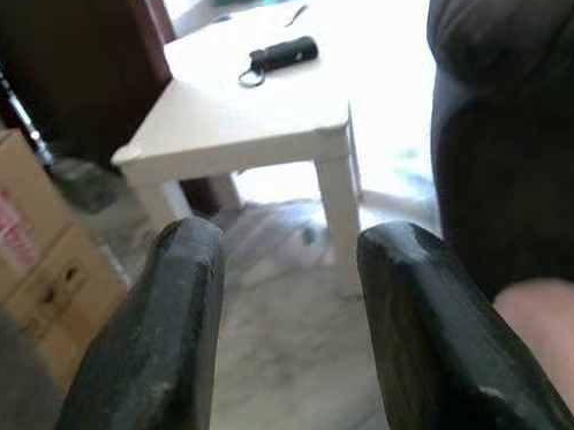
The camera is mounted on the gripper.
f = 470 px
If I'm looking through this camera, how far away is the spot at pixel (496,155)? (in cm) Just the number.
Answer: 35.1
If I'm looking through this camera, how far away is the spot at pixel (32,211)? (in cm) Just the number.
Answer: 71.1
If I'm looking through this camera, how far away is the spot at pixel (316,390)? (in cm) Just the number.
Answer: 73.7
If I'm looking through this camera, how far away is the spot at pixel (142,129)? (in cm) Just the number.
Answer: 76.9
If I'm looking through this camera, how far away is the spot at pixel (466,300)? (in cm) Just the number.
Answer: 6.8
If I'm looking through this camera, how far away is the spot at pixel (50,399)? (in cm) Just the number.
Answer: 46.7
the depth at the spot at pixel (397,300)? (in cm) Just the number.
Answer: 7.7
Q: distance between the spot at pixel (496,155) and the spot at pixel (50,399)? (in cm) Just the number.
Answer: 47.6
